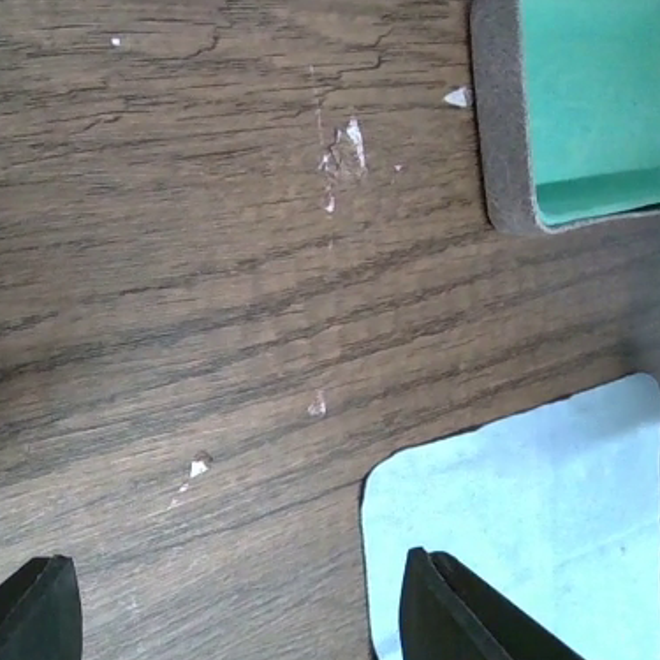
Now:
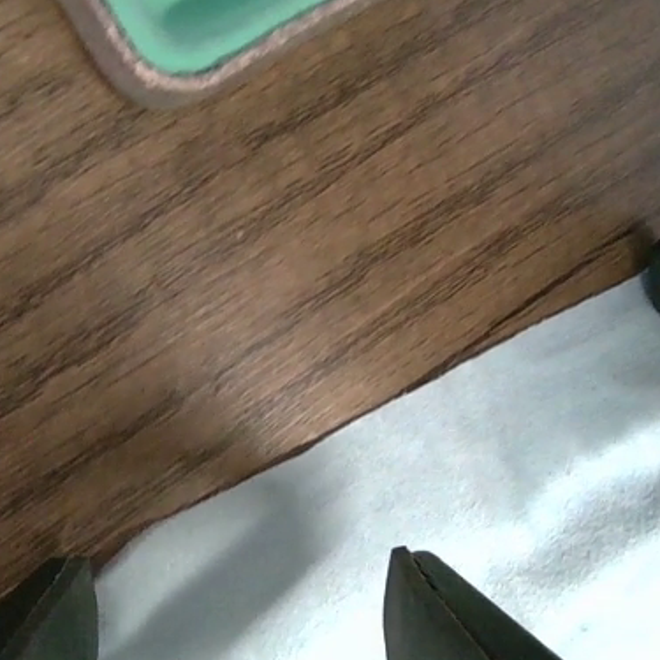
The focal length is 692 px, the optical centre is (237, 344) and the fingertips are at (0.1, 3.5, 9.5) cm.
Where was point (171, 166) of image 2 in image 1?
[490, 259]
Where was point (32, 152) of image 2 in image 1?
[447, 228]
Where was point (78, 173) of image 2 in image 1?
[459, 245]
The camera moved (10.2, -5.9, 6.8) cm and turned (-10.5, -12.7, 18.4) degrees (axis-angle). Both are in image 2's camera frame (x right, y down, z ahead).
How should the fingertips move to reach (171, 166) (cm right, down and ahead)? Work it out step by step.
In image 1: (490, 259)
Lens distortion: small
Corrected for the turn = (490, 259) rotated by (10.5, 12.7, -18.4) degrees = (629, -8)
Shift in x = 629 − 171 = 458 px
Pixels from centre = 629 − 237 = 392 px
Depth = (focal length × move right − pixels from centre × move ahead) / shift = (692 × 10.2 − 392 × 6.8) / 458 = (7058.4 − 2665.6) / 458 = 4392.8 / 458 = 9.6 cm
Right of the camera = (x − centre x) × depth / focal length = (171 − 237) × 9.6 / 692 = -0.9 cm
Down from the camera = (y − centre y) × depth / focal length = (166 − 344) × 9.6 / 692 = -2.5 cm
Offset = (right, down, depth) − fingertips = (-0.9, -2.5, 9.6) − (0.1, 3.5, 9.5) = (-1.0, -6.0, 0.1) cm
Between the fingers? no
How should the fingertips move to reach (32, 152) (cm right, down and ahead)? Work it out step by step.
In image 1: (447, 228)
Lens distortion: small
Corrected for the turn = (447, 228) rotated by (10.5, 12.7, -18.4) degrees = (567, -23)
Shift in x = 567 − 32 = 535 px
Pixels from centre = 567 − 237 = 330 px
Depth = (focal length × move right − pixels from centre × move ahead) / shift = (692 × 10.2 − 330 × 6.8) / 535 = (7058.4 − 2244) / 535 = 4814.4 / 535 = 9.0 cm
Right of the camera = (x − centre x) × depth / focal length = (32 − 237) × 9.0 / 692 = -2.7 cm
Down from the camera = (y − centre y) × depth / focal length = (152 − 344) × 9.0 / 692 = -2.5 cm
Offset = (right, down, depth) − fingertips = (-2.7, -2.5, 9.0) − (0.1, 3.5, 9.5) = (-2.8, -6.0, -0.5) cm
Between the fingers? no
